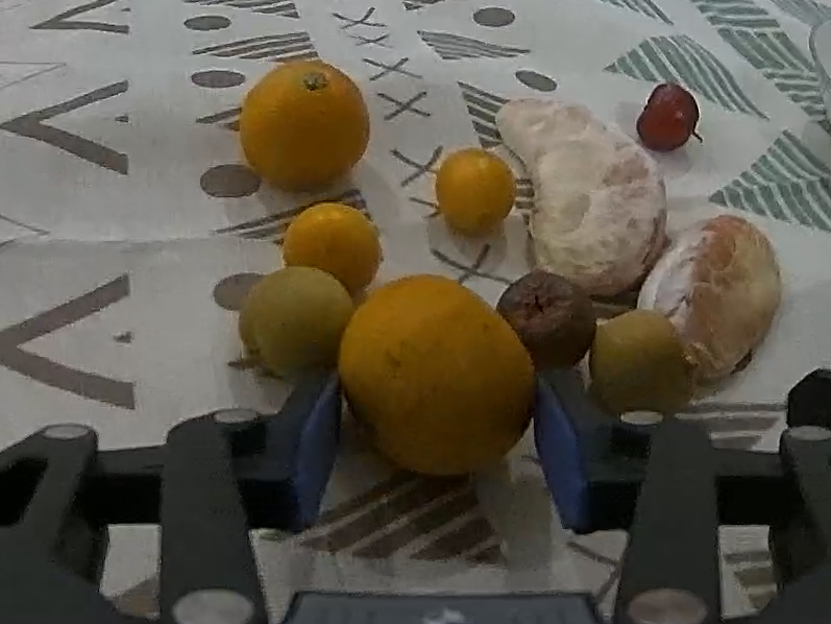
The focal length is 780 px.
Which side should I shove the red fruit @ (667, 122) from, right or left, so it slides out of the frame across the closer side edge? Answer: Left
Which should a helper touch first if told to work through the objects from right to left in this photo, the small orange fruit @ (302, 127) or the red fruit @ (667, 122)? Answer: The red fruit
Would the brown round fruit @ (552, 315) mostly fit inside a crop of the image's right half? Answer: Yes
